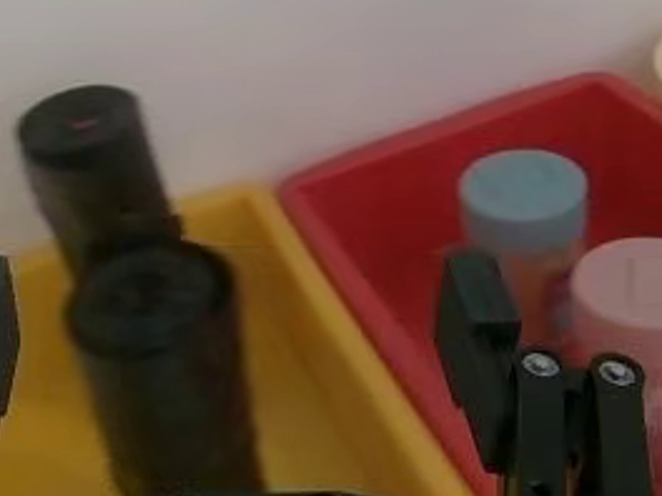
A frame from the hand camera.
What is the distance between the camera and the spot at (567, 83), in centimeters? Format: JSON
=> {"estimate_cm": 51.3}
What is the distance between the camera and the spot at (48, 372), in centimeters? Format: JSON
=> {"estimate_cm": 44.9}
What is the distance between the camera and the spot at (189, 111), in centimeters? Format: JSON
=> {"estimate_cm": 43.9}
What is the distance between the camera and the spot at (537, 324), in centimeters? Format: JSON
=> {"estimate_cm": 43.7}
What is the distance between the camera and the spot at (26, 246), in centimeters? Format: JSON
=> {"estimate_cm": 43.1}
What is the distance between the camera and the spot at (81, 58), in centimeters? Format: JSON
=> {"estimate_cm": 40.3}
